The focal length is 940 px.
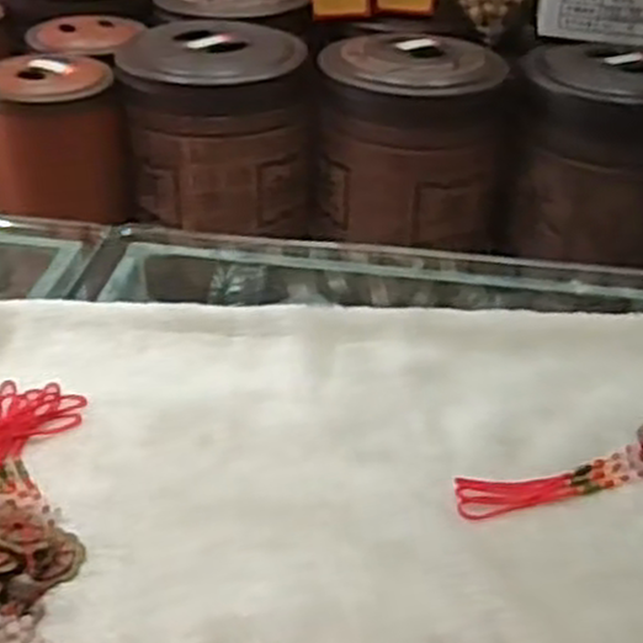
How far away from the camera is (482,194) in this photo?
1.913m

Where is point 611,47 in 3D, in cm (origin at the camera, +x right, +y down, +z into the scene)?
(57.8, -54.4, 187.9)

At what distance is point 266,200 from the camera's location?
194.4cm

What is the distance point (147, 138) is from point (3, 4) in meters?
0.614

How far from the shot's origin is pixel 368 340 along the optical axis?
0.633 meters

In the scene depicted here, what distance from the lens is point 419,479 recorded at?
20.73 inches

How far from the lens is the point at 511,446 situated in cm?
56.3

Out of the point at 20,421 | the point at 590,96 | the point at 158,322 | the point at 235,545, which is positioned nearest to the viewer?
the point at 235,545

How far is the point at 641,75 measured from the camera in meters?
1.775

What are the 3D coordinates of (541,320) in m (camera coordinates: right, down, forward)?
(0.152, 0.000, 0.649)

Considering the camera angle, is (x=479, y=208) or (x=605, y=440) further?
(x=479, y=208)

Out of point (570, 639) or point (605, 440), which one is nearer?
point (570, 639)

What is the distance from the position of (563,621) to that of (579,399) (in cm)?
18.4

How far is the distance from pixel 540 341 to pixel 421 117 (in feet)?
4.279

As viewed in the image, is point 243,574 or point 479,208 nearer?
point 243,574

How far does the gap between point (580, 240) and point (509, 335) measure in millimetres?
1307

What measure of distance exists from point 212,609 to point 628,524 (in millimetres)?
232

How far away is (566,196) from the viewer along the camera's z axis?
6.087 ft

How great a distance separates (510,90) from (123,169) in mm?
773

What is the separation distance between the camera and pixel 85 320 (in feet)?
2.148

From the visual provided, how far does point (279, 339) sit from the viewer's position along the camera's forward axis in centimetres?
63.4

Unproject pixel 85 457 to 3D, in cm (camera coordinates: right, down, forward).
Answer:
(-13.4, 7.8, 53.8)

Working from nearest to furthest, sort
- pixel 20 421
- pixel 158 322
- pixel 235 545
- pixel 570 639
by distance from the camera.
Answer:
pixel 570 639
pixel 235 545
pixel 20 421
pixel 158 322
